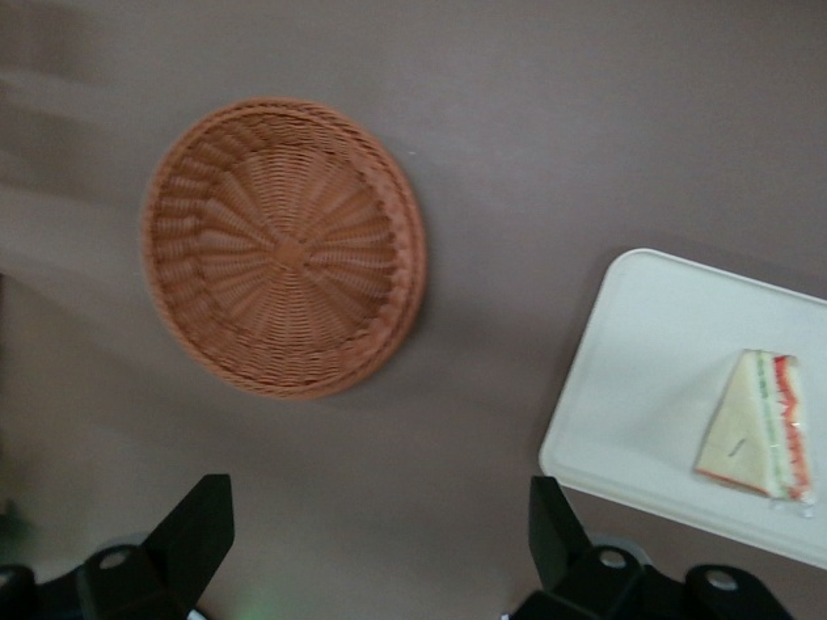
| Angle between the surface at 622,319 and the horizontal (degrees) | 1° |
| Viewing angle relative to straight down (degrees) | 14° |
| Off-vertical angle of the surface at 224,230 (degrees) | 88° |
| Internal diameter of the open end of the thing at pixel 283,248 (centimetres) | 27.4 centimetres |
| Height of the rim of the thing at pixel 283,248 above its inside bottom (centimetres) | 4.6 centimetres |
